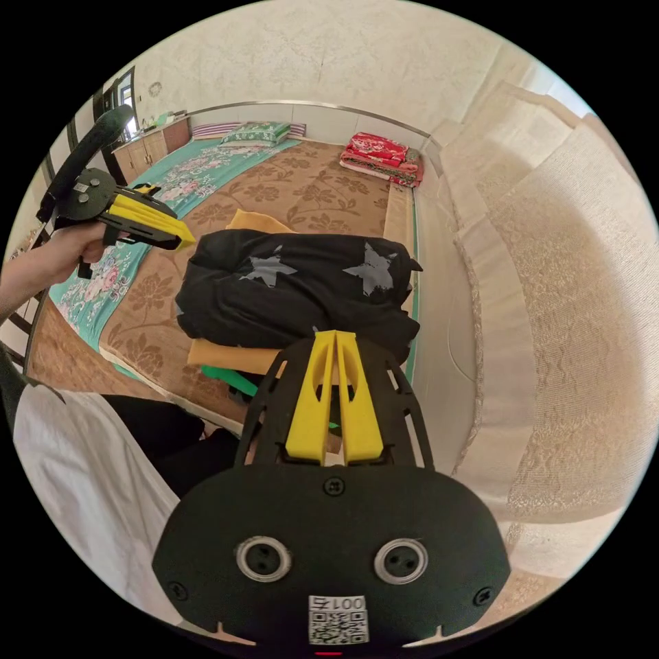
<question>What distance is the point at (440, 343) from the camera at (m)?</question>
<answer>approximately 0.438 meters</answer>
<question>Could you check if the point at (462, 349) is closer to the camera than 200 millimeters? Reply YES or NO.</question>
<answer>NO</answer>
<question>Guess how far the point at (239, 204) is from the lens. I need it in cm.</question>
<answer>approximately 66.3 centimeters</answer>
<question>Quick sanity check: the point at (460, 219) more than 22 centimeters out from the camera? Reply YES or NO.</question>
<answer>YES</answer>
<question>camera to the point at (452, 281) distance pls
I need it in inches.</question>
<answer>approximately 17.6 inches</answer>
